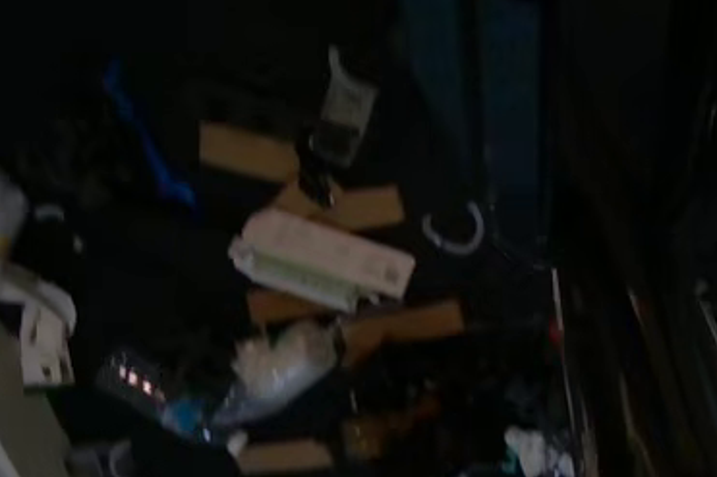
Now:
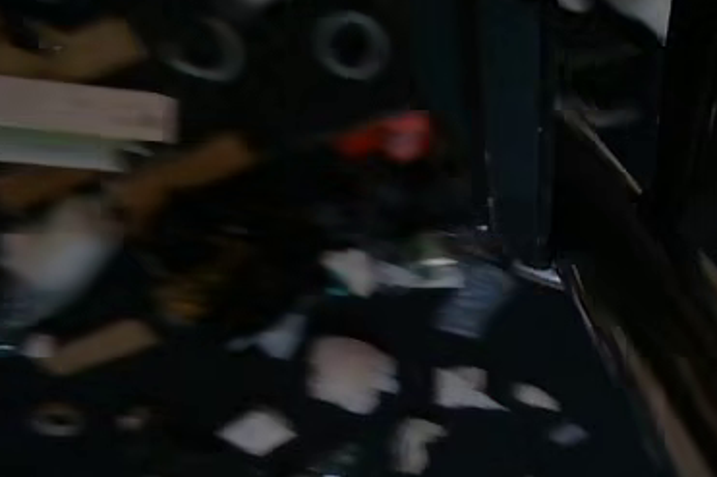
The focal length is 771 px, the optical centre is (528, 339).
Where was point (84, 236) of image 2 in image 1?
[302, 359]
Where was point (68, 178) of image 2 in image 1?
[310, 309]
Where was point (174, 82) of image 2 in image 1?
[423, 247]
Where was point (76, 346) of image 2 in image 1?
[260, 451]
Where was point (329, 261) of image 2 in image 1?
[510, 437]
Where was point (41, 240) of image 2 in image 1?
[268, 354]
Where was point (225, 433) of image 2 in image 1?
out of view
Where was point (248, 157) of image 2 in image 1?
[462, 324]
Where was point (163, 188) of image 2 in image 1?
[382, 334]
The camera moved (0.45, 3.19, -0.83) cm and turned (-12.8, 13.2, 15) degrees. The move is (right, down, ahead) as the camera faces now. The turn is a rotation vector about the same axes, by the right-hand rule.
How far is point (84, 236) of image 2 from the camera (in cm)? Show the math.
Same point in image 1: (302, 359)
Lens distortion: small
Corrected for the turn = (302, 359) rotated by (12.8, -13.2, -15) degrees = (80, 270)
Shift in y = 270 − 236 = 34 px
Pixels from centre = 270 − 339 = -69 px
Depth = (focal length × move down − pixels from centre × move ahead) ÷ shift = (771 × 3.19 − (-69) × (-0.83)) ÷ 34 = (2459.49 − 57.27) ÷ 34 = 2402.22 ÷ 34 = 70.7 cm
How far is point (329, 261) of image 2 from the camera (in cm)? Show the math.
Same point in image 1: (510, 437)
Lens distortion: small
Corrected for the turn = (510, 437) rotated by (12.8, -13.2, -15) degrees = (334, 291)
Shift in y = 291 − 261 = 30 px
Pixels from centre = 291 − 339 = -48 px
Depth = (focal length × move down − pixels from centre × move ahead) ÷ shift = (771 × 3.19 − (-48) × (-0.83)) ÷ 30 = (2459.49 − 39.84) ÷ 30 = 2419.65 ÷ 30 = 80.7 cm
